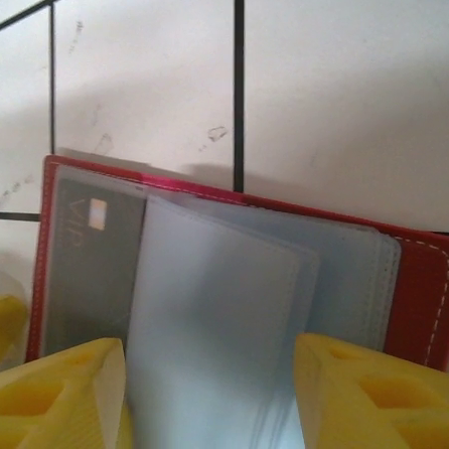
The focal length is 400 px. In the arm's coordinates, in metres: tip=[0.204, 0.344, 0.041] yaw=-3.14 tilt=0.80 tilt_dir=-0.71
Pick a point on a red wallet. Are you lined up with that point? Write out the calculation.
Red wallet: at (435, 265)
Spot straight below the gripper: (251, 338)
Offset right in the picture ≈ 0.043 m
Offset up in the picture ≈ 0.021 m
Picture right, in the arm's axes = (cos(yaw), sin(yaw)) = (cos(-3.14), sin(-3.14)) = (-1.000, -0.002)
Picture up, in the arm's axes = (-sin(yaw), cos(yaw)) = (0.002, -1.000)
Move = offset right × picture right + offset up × picture up = 0.043 × (-1.000, -0.002) + 0.021 × (0.002, -1.000) = (-0.043, -0.021) m
Target = tip + move = (0.204, 0.344) + (-0.043, -0.021) = (0.161, 0.323) m
Distance to move = √((-0.043)² + (-0.021)²) = 0.048 m
Lined up (within 0.02 m)? 0.048 ≥ 0.02, so no
